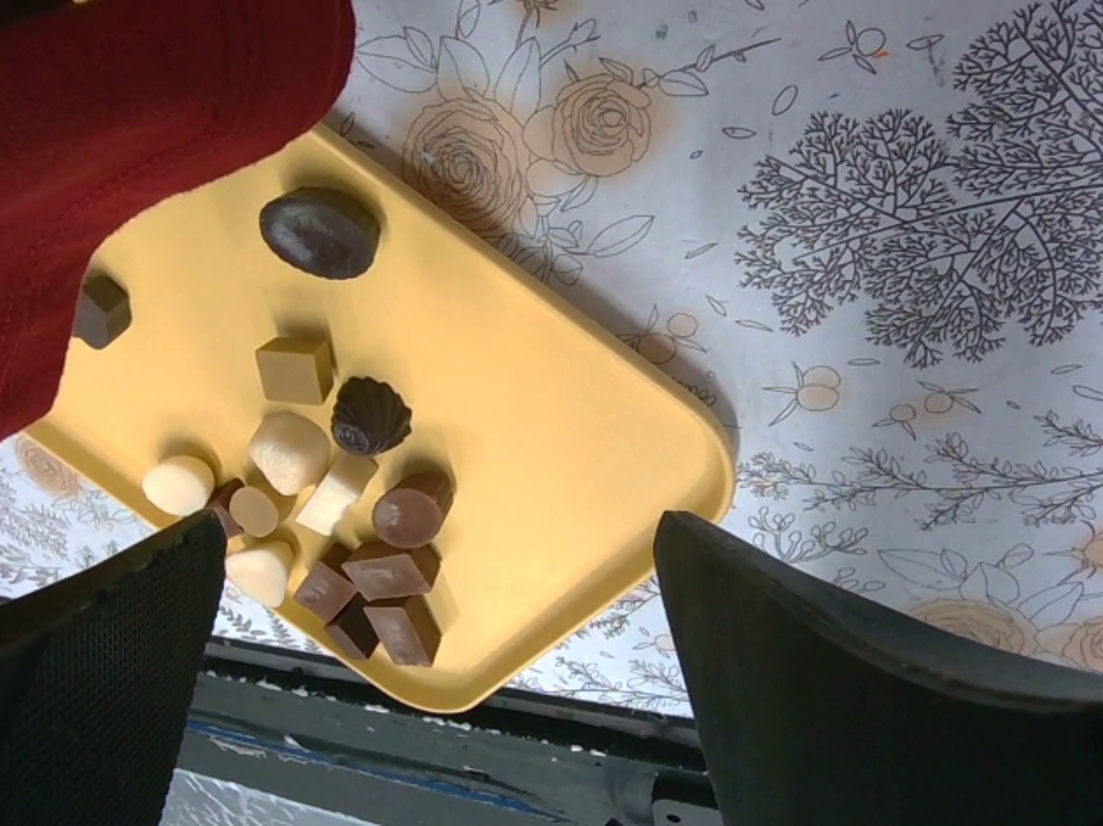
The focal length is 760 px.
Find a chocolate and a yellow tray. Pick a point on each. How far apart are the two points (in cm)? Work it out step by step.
Chocolate: at (317, 226), depth: about 22.2 cm
Yellow tray: at (576, 445), depth: about 25.6 cm
Offset in the image plane: about 10.4 cm
Depth offset = 25.6 - 22.2 = 3.4 cm
Total distance = sqrt(offset in the image plane^2 + depth offset^2) = sqrt(10.4^2 + 3.4^2) = 10.9 cm
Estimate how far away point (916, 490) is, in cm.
22.2
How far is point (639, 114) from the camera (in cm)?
19.3
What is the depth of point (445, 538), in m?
0.305
